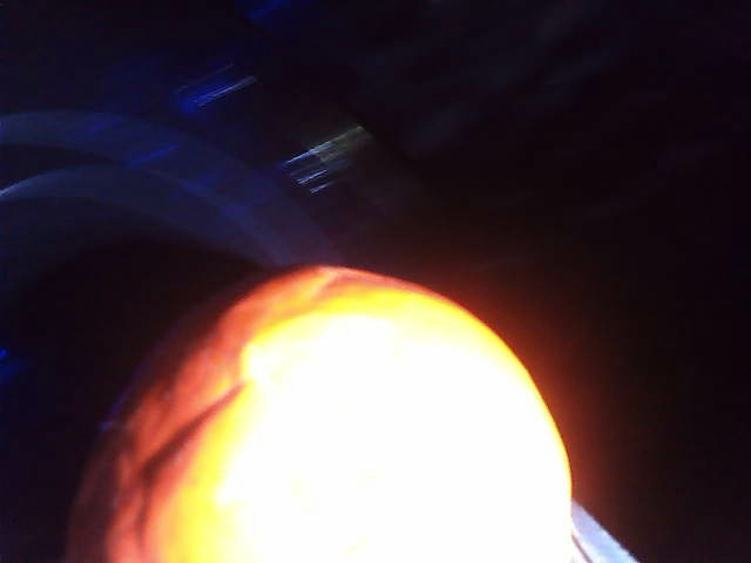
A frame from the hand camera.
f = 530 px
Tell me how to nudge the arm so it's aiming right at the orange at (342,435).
0.002 m to the right and 0.012 m up.
